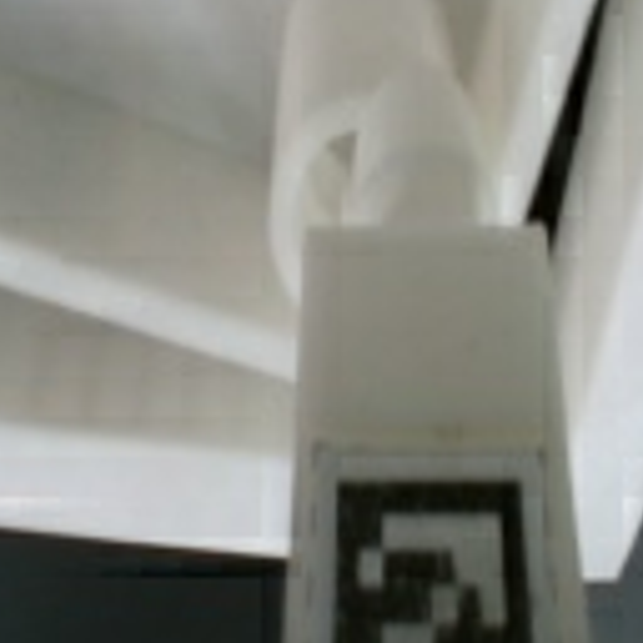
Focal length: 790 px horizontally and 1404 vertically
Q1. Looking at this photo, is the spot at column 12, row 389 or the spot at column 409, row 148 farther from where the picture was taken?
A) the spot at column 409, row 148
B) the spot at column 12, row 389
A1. B

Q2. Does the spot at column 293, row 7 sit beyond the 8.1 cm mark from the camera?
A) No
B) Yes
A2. B

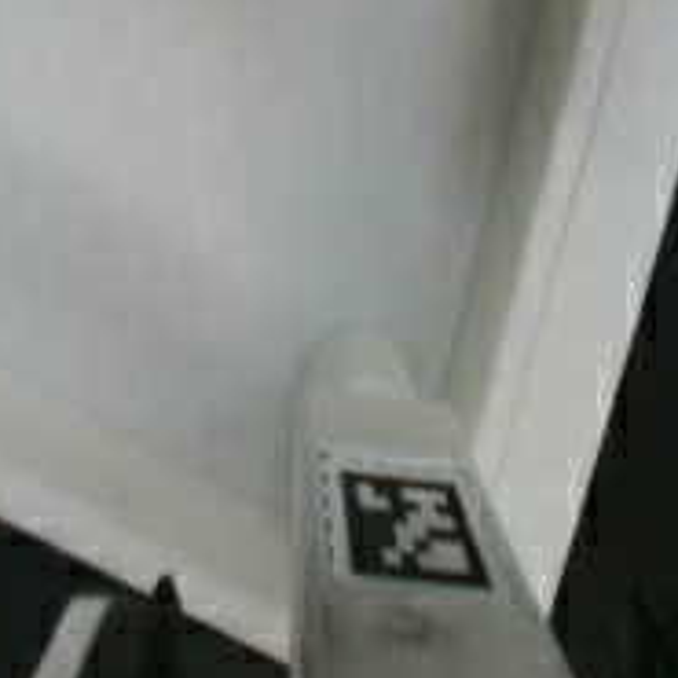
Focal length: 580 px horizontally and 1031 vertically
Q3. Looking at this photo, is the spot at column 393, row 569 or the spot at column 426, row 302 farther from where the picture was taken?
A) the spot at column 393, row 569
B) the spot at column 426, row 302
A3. B

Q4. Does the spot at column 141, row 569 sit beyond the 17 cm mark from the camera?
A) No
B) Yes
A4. A

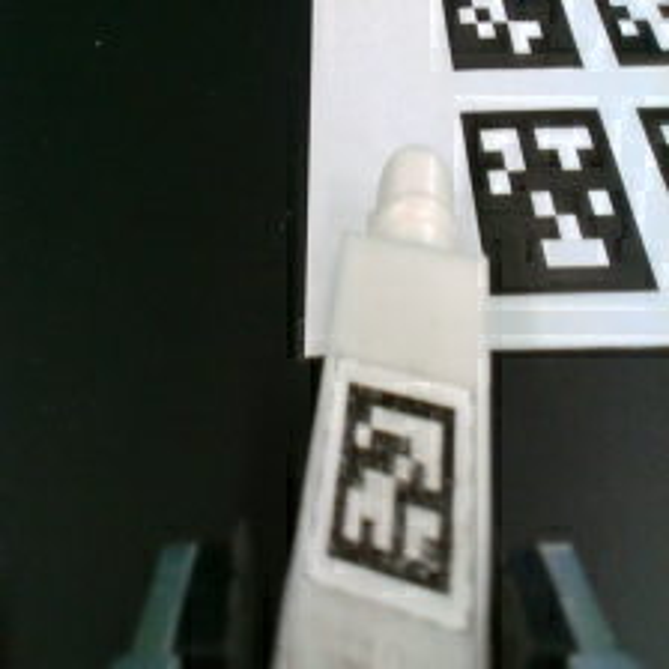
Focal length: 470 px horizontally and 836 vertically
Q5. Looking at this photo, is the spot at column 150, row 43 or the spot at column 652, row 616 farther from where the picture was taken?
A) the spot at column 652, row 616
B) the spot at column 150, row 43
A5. B

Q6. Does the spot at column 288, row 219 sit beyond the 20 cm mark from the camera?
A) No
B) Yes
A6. A

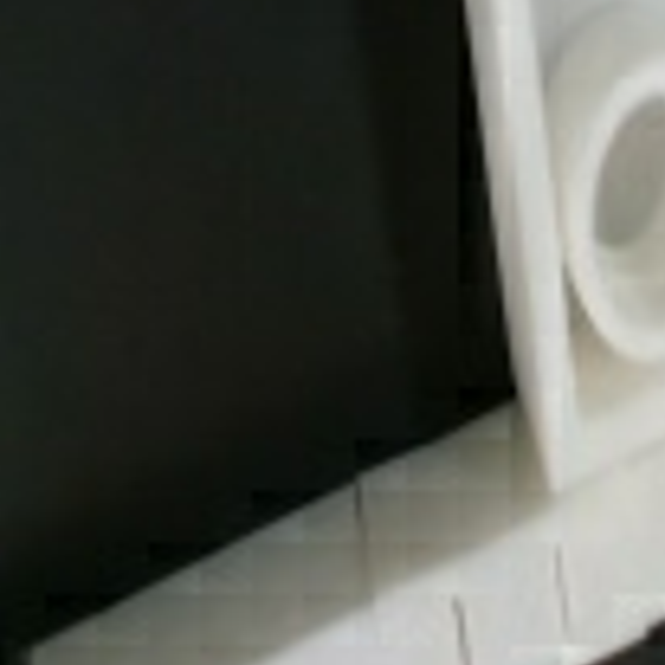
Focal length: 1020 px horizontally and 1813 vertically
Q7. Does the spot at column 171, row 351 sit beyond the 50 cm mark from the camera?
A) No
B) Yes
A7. A

